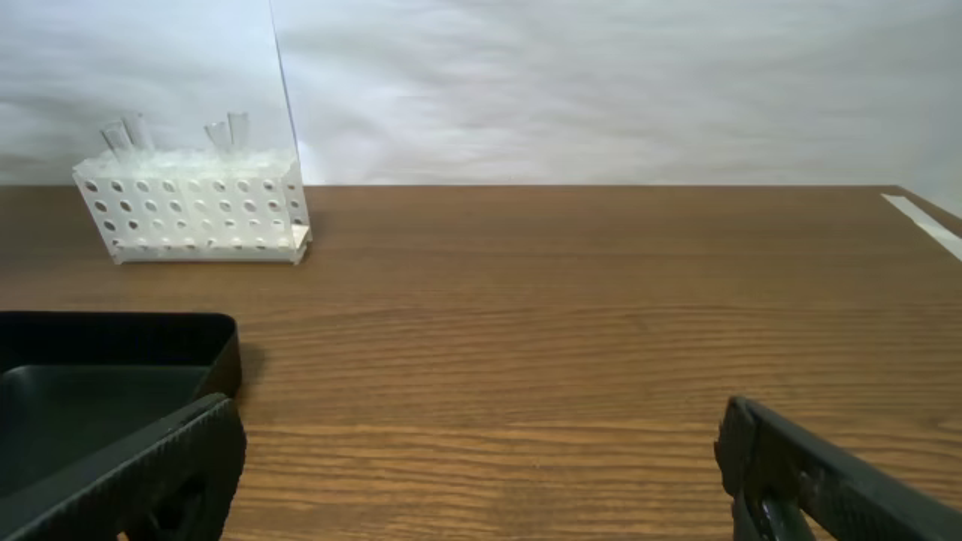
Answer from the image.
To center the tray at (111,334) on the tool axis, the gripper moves 0.257 m to the left and 0.122 m down.
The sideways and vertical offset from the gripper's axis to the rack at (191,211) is 0.268 m to the left and 0.086 m down.
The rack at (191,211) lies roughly 0.443 m from the fingertips.
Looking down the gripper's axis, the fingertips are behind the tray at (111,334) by 0.200 m.
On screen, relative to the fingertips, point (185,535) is lower.
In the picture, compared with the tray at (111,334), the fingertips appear lower.
